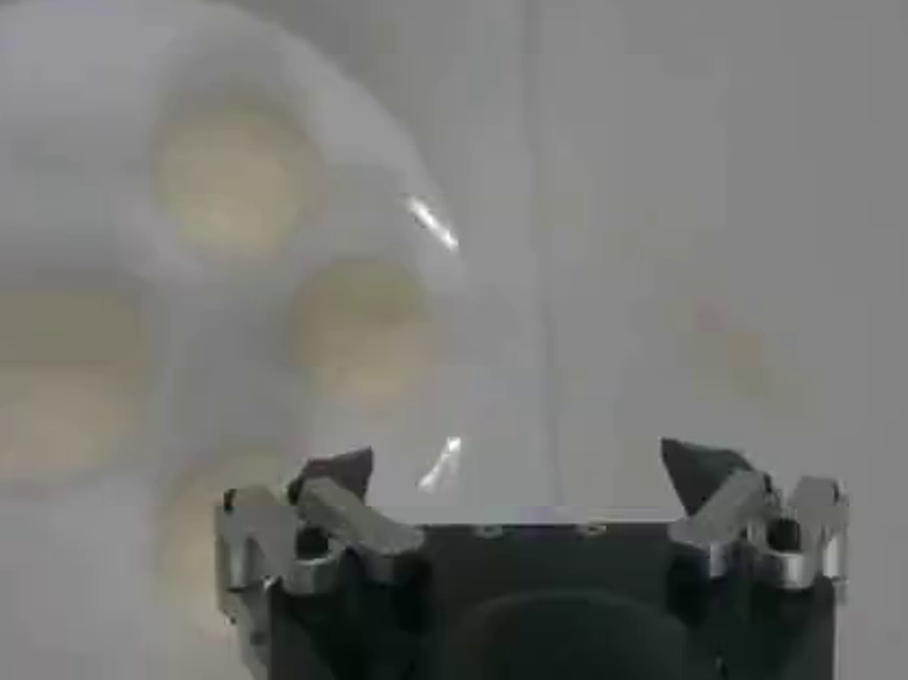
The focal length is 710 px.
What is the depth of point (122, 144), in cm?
31.4
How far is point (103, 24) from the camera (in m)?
0.30
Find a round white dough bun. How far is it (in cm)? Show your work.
Pixel: (240, 161)
Endpoints: (159, 181), (318, 181)
Size in the image = 318 - 159 = 159 px
Physical size ≈ 8.0 cm
Depth = focal length * physical size / size in the image = 710 * 8.0 / 159 = 35.7 cm
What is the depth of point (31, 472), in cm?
27.6
